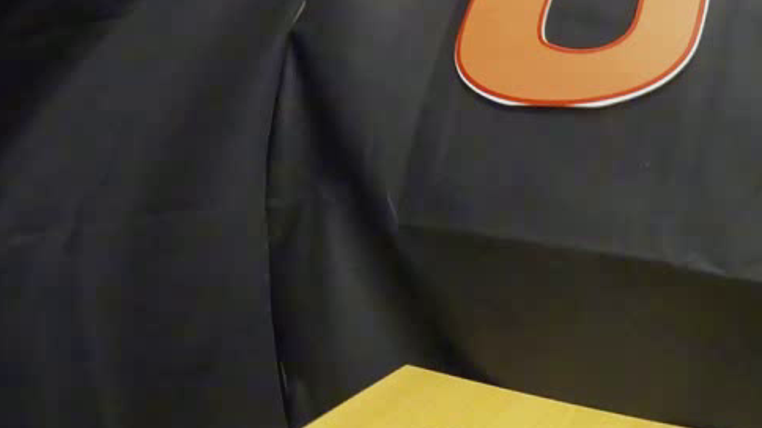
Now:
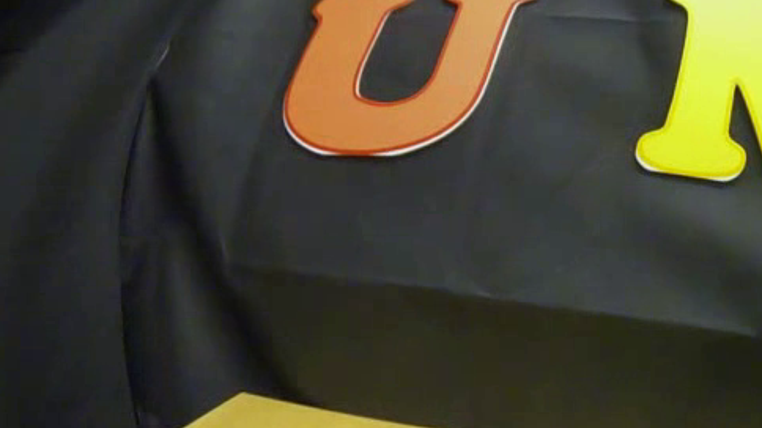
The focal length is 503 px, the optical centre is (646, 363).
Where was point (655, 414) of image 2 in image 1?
out of view
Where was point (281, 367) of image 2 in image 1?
[454, 339]
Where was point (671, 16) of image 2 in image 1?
out of view
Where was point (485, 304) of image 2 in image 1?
[711, 281]
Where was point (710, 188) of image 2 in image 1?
out of view
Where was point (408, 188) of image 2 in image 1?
[614, 144]
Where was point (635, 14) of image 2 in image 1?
out of view
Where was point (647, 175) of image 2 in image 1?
out of view
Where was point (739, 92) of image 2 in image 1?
out of view
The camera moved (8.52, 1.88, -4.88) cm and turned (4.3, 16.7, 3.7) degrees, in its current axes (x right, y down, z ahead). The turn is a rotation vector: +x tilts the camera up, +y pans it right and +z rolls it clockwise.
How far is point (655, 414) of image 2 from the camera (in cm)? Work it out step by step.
In image 1: out of view, so can't triangulate
Estimated depth ~ 53.0 cm
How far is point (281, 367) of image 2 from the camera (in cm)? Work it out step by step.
In image 1: (454, 339)
Lens distortion: too large to triangulate
Estimated depth ~ 47.7 cm
